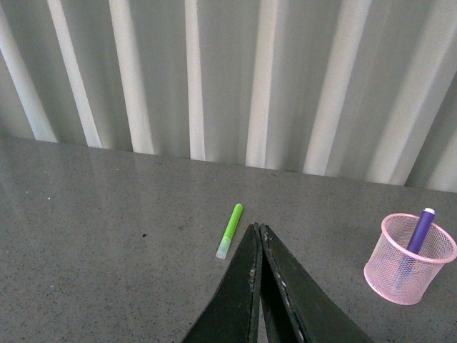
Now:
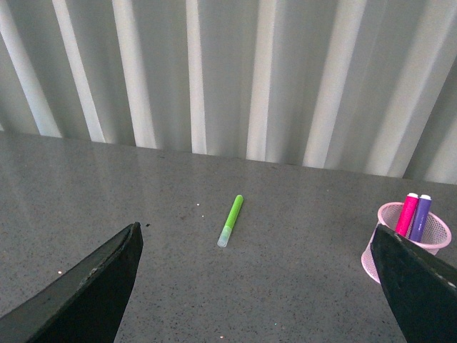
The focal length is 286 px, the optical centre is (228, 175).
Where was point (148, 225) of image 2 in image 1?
[144, 235]
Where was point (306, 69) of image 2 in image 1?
[307, 75]
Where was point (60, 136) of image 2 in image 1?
[55, 140]
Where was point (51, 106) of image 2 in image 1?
[46, 111]
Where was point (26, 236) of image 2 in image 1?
[18, 246]
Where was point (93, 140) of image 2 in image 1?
[89, 145]
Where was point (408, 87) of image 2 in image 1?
[410, 94]
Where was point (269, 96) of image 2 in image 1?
[269, 103]
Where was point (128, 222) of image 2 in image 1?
[123, 232]
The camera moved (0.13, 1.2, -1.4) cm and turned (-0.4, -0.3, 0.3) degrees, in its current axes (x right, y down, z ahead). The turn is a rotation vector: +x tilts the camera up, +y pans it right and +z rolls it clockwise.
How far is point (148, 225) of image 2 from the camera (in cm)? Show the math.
Match in image 1: (144, 235)
Lens distortion: small
Corrected for the turn = (144, 235) rotated by (0.4, 0.3, -0.3) degrees = (146, 233)
Shift in y = 233 − 225 = 8 px, too small to triangulate
Depth by eye ≈ 50.4 cm
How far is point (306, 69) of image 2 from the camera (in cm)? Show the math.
Match in image 1: (307, 75)
Lens distortion: small
Corrected for the turn = (307, 75) rotated by (0.4, 0.3, -0.3) degrees = (308, 72)
Shift in y = 72 − 69 = 3 px, too small to triangulate
Depth by eye ≈ 61.2 cm
